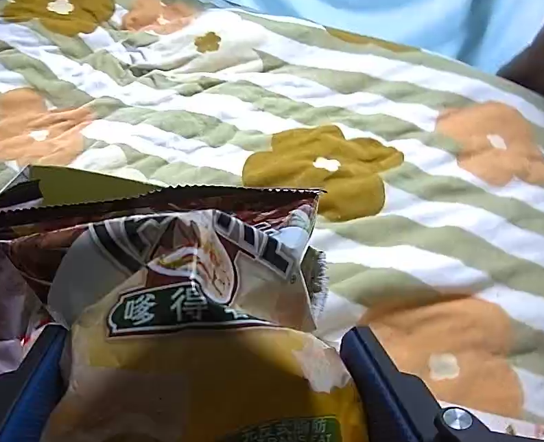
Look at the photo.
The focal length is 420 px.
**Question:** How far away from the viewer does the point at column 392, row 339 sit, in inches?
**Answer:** Estimated at 21.4 in.

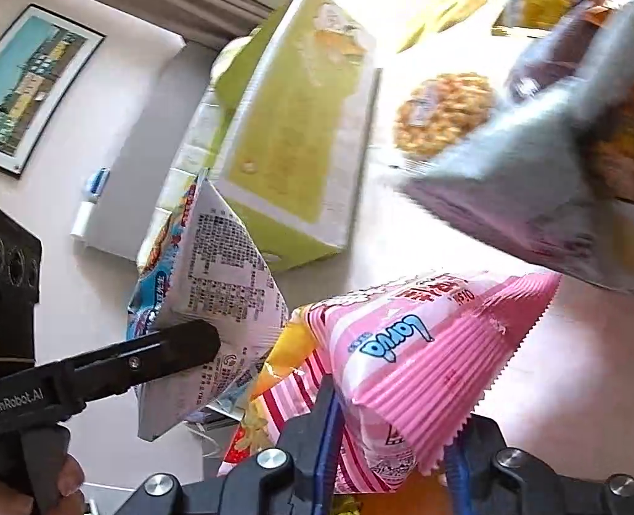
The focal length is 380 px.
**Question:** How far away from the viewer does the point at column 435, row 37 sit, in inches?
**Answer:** Estimated at 13.6 in.

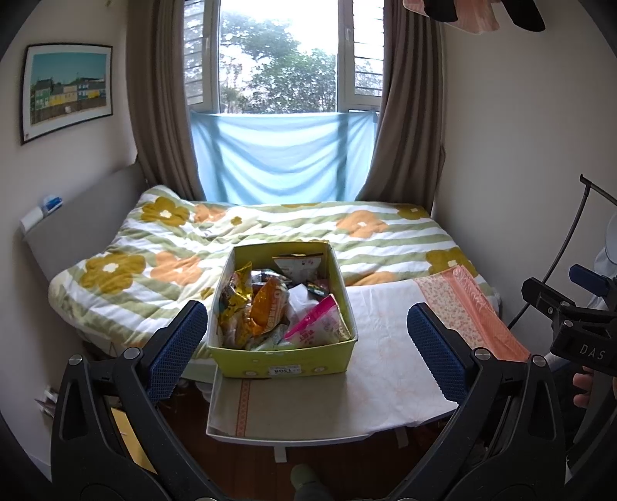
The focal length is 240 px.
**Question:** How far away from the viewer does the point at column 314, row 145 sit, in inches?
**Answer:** Estimated at 61.7 in.

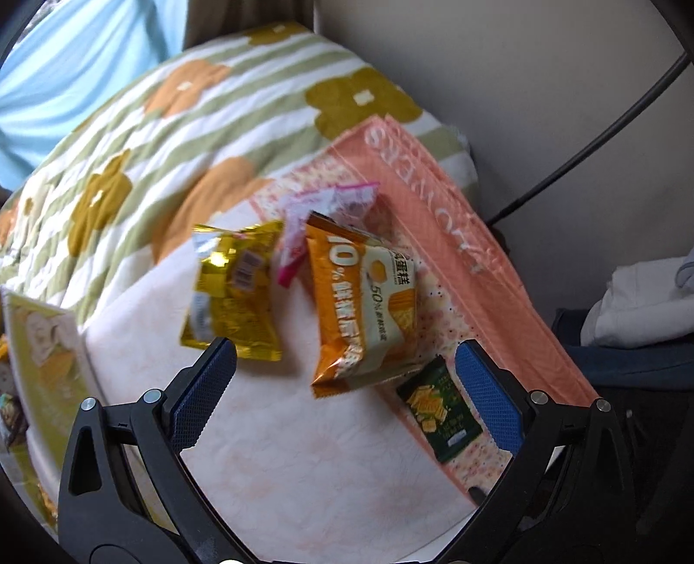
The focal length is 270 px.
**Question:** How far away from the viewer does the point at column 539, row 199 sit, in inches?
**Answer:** Estimated at 22.2 in.

